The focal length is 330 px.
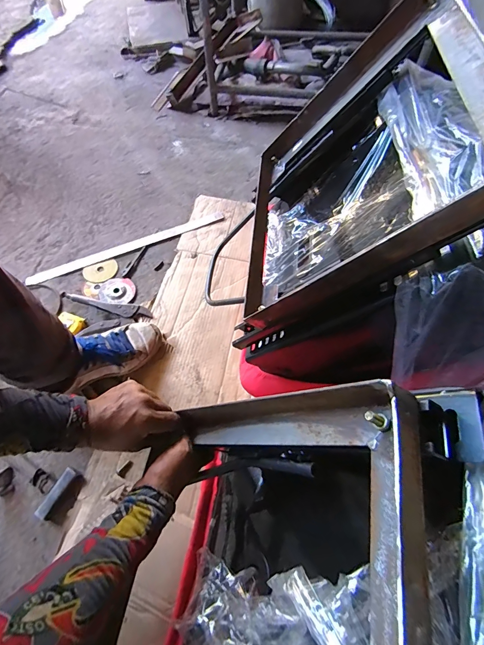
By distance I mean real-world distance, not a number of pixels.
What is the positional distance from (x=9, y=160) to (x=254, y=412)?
1.179 metres

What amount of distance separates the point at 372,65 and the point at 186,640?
79.4cm

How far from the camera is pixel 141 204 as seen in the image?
0.938 m

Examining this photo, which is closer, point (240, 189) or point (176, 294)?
point (176, 294)

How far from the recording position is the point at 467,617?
0.662ft

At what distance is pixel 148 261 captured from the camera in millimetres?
844

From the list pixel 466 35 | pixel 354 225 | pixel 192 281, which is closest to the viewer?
pixel 466 35

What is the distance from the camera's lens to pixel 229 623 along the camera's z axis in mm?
316

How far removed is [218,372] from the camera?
697 mm

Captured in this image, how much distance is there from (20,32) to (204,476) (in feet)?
6.949

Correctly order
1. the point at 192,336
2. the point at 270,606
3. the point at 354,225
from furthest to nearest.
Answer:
the point at 192,336
the point at 354,225
the point at 270,606

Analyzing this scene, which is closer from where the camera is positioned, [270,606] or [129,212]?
[270,606]

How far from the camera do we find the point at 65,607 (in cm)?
27.1

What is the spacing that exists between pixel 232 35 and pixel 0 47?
3.541 feet

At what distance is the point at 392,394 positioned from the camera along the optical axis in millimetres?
231

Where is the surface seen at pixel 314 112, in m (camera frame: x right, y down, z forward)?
(0.133, -0.386, 0.586)

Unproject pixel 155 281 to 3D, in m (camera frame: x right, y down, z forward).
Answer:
(-0.214, -0.105, 0.816)

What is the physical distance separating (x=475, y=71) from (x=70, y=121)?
4.168 ft

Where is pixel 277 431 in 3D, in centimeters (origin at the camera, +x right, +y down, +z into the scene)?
(3.7, 11.1, 34.3)

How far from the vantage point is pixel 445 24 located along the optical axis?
0.409 metres

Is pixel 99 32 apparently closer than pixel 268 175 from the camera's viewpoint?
No

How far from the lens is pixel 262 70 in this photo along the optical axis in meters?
1.161

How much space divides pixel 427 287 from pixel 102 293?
2.290 ft
